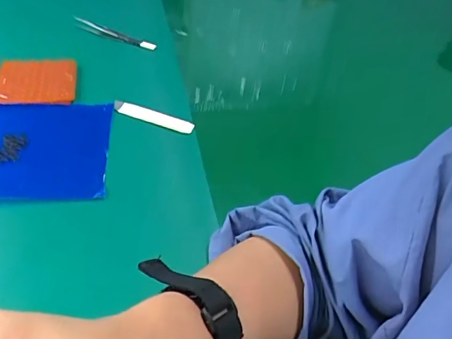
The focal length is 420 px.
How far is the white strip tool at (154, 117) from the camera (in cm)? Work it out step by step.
Edges: (114, 104), (193, 130)
Real size across the line of sight ≈ 9.8 cm
Size in the image = √((193 - 114)² + (130 - 104)²) = 83 px
Depth = focal length · real size / size in the image = 420 · 9.8 / 83 = 49.6 cm
